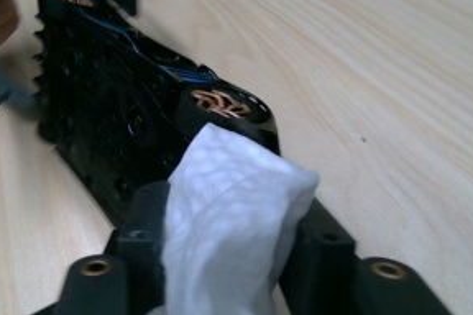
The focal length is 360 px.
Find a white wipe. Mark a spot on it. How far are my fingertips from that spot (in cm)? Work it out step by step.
Where the fingertips would meet: pixel (213, 211), depth ≈ 11.2 cm
White wipe: pixel (235, 246), depth ≈ 7.2 cm
Ahead = object depth - fingertip depth = 7.2 - 11.2 = -4.0 cm
Right of the fingertips ≈ 0.1 cm
Down from the fingertips ≈ 0.4 cm
Total distance = √(ahead² + right² + down²) = √((-4.0)² + 0.1² + 0.4²) = 4.0 cm
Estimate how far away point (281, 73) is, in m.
0.18
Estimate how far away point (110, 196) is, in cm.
13.6
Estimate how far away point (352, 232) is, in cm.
12.8
